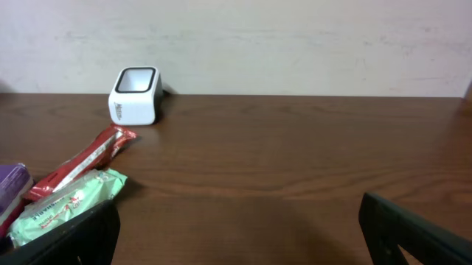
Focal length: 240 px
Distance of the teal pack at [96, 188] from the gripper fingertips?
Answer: 9.7 inches
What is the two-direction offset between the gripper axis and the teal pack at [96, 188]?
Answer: left by 6.4 inches, then down by 4.2 inches
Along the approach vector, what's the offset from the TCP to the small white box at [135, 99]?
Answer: 14.4 inches
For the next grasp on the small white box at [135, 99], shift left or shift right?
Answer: left
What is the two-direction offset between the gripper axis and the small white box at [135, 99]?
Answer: left by 7.5 inches, then down by 2.4 inches
